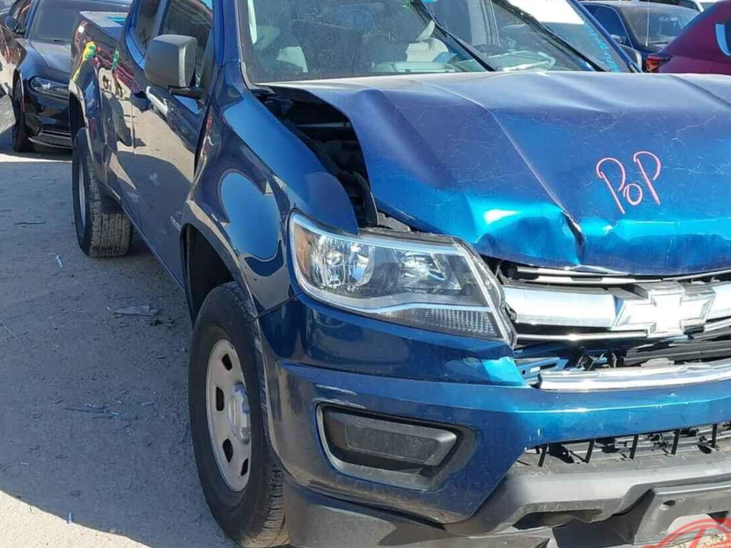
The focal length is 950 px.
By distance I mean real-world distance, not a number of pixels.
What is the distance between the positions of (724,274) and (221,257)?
56.2 inches

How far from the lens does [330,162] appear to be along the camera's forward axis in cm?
257

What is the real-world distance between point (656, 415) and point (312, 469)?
33.6 inches

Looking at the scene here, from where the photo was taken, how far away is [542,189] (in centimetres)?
234

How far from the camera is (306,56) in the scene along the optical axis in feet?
11.1

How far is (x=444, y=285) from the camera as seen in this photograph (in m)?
2.28

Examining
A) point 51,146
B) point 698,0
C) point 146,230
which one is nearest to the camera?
point 146,230

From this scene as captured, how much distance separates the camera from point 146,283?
5524 millimetres

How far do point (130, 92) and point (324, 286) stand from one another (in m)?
2.51

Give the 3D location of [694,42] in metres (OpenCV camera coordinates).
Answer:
(2.26, -1.59, 6.64)

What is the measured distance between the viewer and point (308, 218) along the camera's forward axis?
7.91 ft

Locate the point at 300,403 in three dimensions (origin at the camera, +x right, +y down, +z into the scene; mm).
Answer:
(-165, 325, 2371)

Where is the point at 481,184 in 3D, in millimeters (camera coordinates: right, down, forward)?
(281, -218, 2325)

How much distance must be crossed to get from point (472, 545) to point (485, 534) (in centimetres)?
8

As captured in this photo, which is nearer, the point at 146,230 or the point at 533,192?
the point at 533,192

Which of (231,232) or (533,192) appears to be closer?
(533,192)

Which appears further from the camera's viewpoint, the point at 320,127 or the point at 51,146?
the point at 51,146

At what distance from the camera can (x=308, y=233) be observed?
2.39 metres

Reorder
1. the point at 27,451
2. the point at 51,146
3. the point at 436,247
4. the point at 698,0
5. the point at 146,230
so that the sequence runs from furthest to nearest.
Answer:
1. the point at 698,0
2. the point at 51,146
3. the point at 146,230
4. the point at 27,451
5. the point at 436,247

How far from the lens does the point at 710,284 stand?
2.46 metres

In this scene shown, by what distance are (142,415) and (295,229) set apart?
71.3 inches

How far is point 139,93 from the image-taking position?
4305 millimetres

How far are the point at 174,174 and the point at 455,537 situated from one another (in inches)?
75.7
